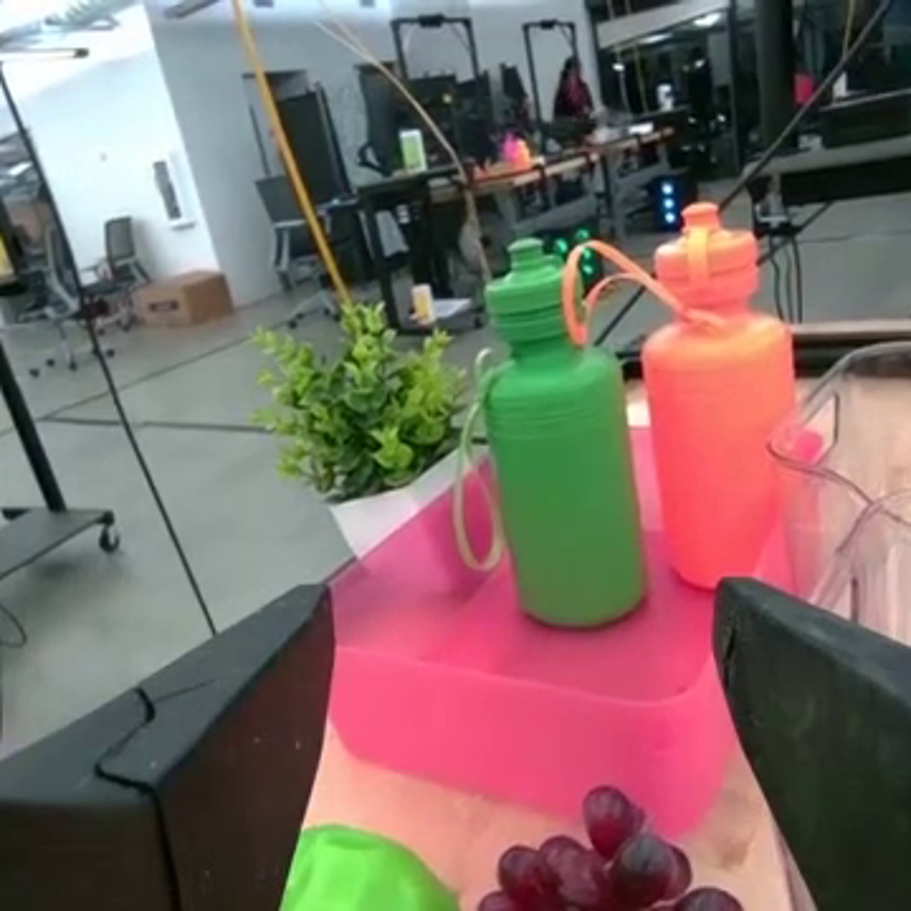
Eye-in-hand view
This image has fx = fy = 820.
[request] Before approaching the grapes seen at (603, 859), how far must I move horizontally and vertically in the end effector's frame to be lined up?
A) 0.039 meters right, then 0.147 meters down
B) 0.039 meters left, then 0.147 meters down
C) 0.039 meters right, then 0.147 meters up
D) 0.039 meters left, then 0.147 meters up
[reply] A
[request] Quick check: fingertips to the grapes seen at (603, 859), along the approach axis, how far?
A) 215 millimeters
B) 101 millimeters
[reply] B
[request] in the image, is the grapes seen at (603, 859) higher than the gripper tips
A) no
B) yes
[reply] A
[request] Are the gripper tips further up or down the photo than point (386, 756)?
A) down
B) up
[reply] B
